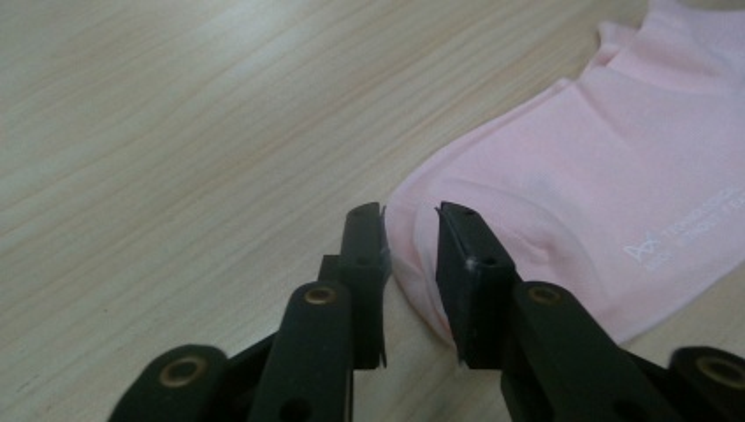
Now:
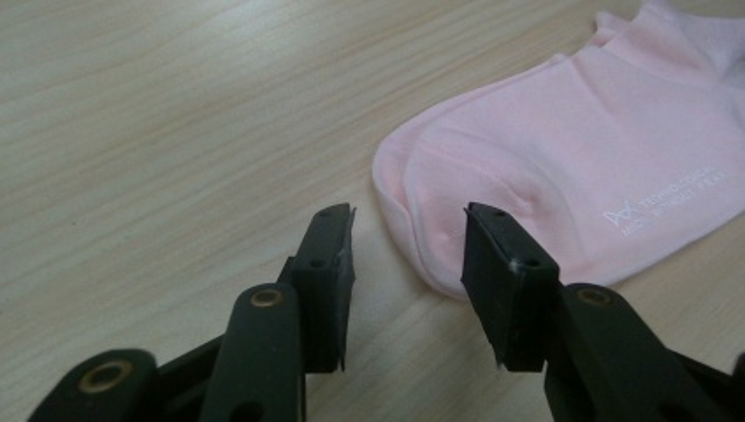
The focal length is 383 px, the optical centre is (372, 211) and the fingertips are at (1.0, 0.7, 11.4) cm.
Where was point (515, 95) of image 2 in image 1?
[520, 132]
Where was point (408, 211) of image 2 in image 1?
[422, 271]
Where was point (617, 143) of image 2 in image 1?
[636, 168]
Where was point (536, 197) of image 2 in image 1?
[551, 244]
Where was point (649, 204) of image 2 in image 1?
[672, 234]
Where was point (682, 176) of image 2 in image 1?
[705, 199]
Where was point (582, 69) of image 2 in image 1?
[588, 93]
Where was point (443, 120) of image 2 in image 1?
[449, 169]
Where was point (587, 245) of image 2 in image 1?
[609, 286]
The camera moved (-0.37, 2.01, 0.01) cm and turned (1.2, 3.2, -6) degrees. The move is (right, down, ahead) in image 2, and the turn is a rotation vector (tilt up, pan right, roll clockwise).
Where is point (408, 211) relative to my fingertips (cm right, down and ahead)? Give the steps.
Same point in image 1: (422, 271)
Lens distortion: small
Without the rotation = (422, 271) rotated by (-1.2, -3.2, 6) degrees = (394, 283)
Shift in y = 283 − 211 = 72 px
Pixels from centre = 283 − 211 = 72 px
Depth = (focal length × move down − pixels from centre × move ahead) ÷ shift = (383 × 2.01 − 72 × 0.01) ÷ 72 = (769.83 − 0.72) ÷ 72 = 769.11 ÷ 72 = 10.7 cm
Right of the camera = (x − centre x) × depth ÷ focal length = (408 − 372) × 10.7 ÷ 383 = 1.0 cm
Down from the camera = (y − centre y) × depth ÷ focal length = (211 − 211) × 10.7 ÷ 383 = 0.0 cm
From the fingertips = (right, down, depth) − fingertips = (1.0, 0.0, 10.7) − (1.0, 0.7, 11.4) = (0.0, -0.7, -0.7) cm
Is that point where the fingertips would close? yes
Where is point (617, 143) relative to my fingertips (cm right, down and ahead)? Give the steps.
Same point in image 1: (636, 168)
Lens distortion: small
Without the rotation = (636, 168) rotated by (-1.2, -3.2, 6) degrees = (608, 203)
Shift in y = 203 − 143 = 60 px
Pixels from centre = 203 − 211 = -8 px
Depth = (focal length × move down − pixels from centre × move ahead) ÷ shift = (383 × 2.01 − (-8) × 0.01) ÷ 60 = (769.83 − (-0.08)) ÷ 60 = 769.91 ÷ 60 = 12.8 cm
Right of the camera = (x − centre x) × depth ÷ focal length = (617 − 372) × 12.8 ÷ 383 = 8.2 cm
Down from the camera = (y − centre y) × depth ÷ focal length = (143 − 211) × 12.8 ÷ 383 = -2.3 cm
From the fingertips = (right, down, depth) − fingertips = (8.2, -2.3, 12.8) − (1.0, 0.7, 11.4) = (7.2, -3.0, 1.4) cm
Is that point where the fingertips would close? no
